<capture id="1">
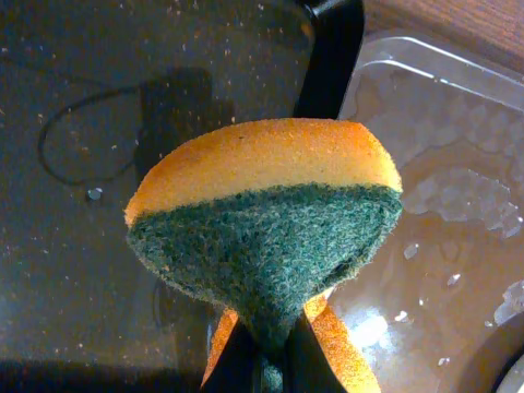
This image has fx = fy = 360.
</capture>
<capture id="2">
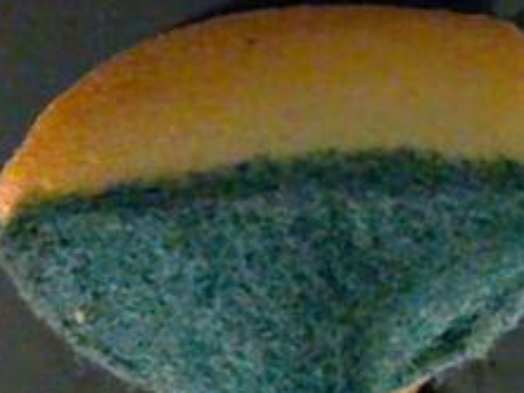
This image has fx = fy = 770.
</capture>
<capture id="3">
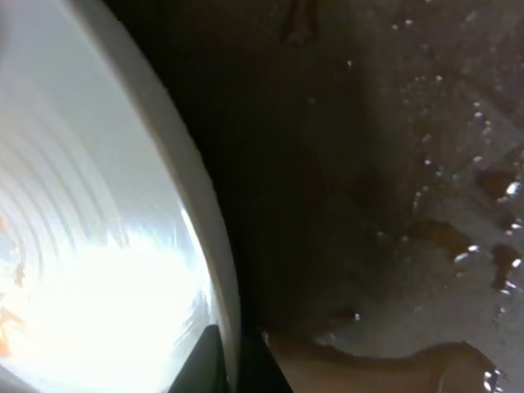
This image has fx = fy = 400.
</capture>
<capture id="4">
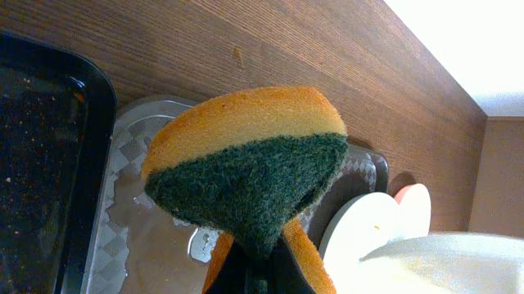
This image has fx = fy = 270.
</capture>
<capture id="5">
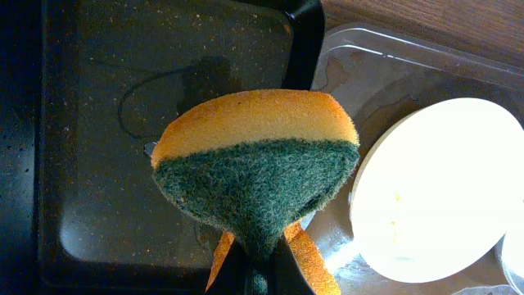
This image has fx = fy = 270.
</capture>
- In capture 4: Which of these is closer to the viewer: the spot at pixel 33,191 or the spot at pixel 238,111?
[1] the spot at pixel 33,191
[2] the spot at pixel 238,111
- 2
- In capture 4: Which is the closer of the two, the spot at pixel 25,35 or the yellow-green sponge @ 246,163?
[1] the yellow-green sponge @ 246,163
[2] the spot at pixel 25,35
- 1
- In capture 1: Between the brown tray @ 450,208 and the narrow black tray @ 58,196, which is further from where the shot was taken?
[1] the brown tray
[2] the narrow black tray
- 1
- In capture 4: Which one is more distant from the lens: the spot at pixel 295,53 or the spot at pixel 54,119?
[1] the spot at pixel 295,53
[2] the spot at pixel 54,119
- 1
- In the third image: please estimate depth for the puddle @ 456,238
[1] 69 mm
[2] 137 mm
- 1
